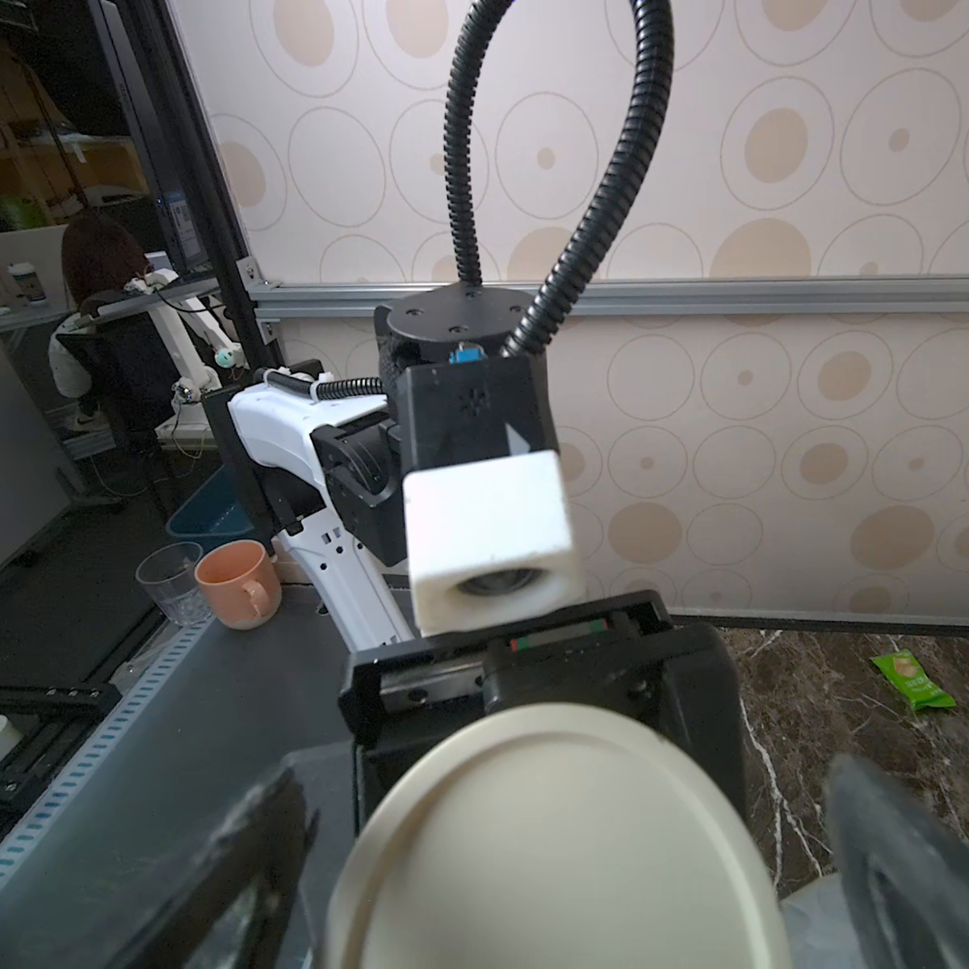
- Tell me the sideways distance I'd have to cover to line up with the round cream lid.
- 0.1 in to the left
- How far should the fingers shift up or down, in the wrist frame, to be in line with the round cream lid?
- 0.2 in down
